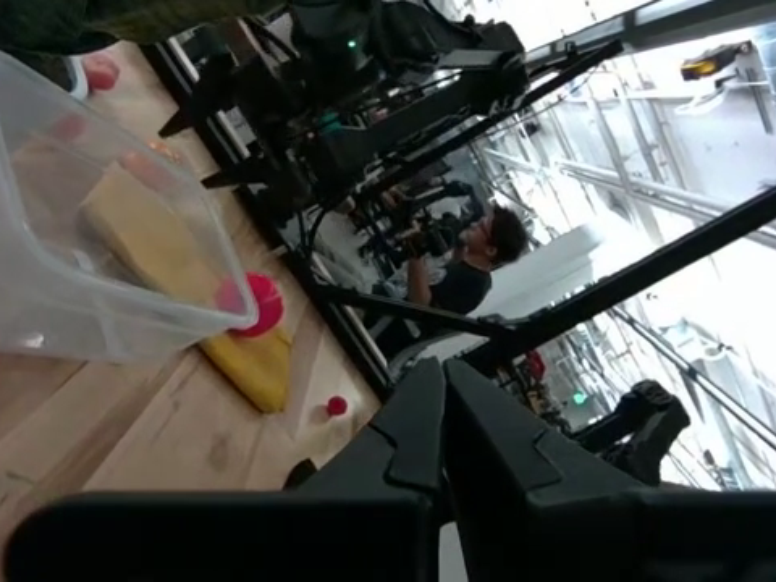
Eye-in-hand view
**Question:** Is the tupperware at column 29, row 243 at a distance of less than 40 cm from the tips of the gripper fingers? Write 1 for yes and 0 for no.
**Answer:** 1

